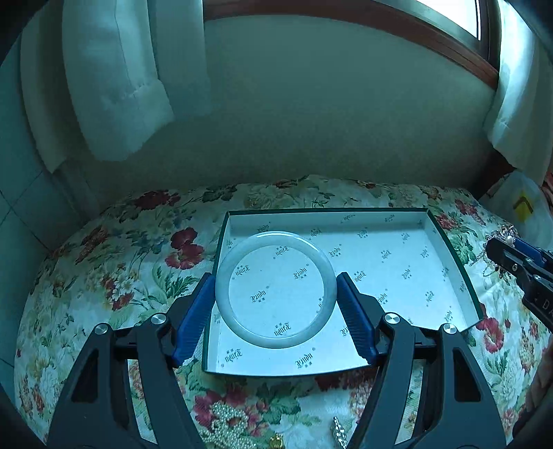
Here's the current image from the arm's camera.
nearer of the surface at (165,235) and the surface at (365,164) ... The surface at (165,235).
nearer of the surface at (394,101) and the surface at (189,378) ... The surface at (189,378).
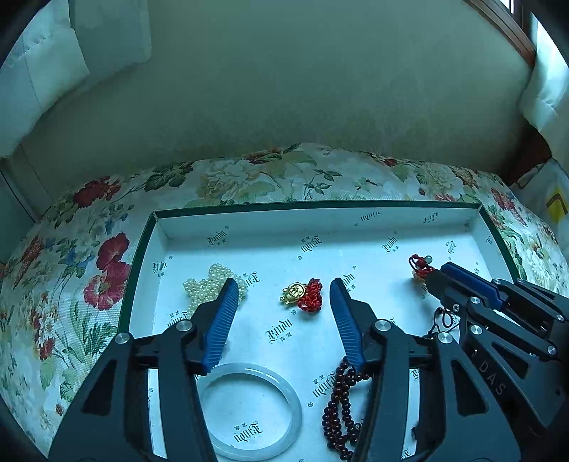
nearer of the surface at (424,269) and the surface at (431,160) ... The surface at (424,269).
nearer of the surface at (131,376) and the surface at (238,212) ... The surface at (131,376).
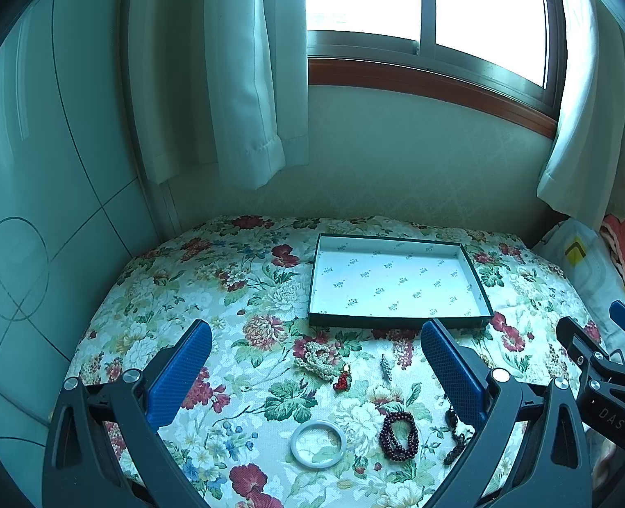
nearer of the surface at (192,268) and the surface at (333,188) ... The surface at (192,268).
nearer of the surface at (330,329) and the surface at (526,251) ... The surface at (330,329).
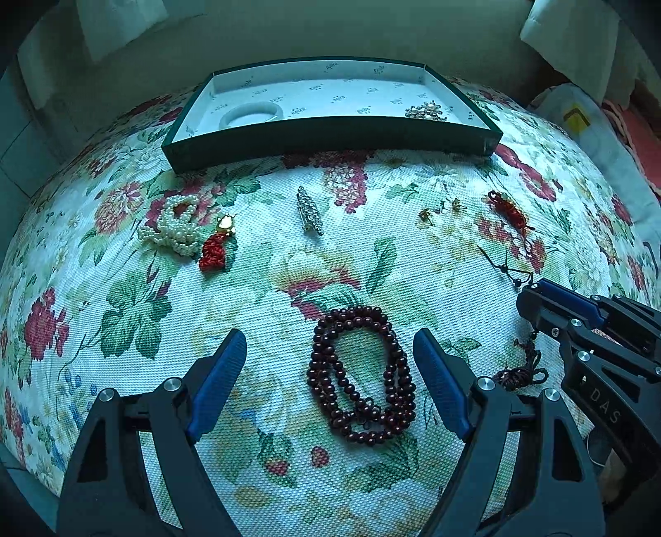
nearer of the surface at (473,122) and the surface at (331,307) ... The surface at (331,307).
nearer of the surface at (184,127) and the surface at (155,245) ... The surface at (155,245).
